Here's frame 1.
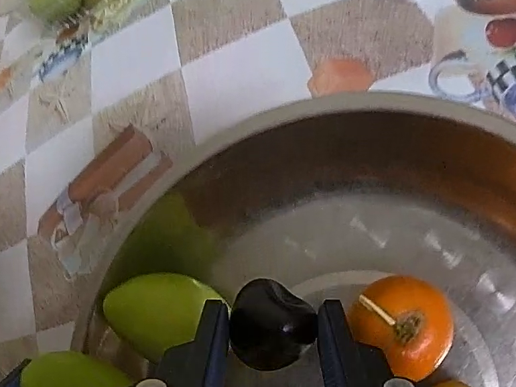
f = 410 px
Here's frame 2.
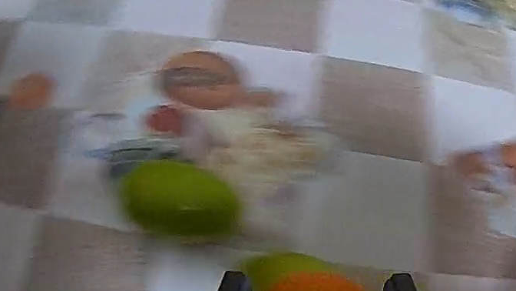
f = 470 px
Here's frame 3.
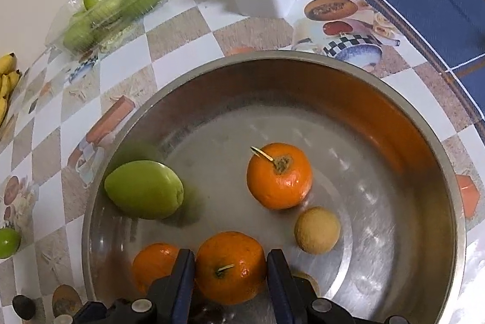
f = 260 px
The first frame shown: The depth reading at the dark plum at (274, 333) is 11.7 cm.
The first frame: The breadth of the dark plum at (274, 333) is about 2.6 cm.
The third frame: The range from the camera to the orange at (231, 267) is 11.6 cm.
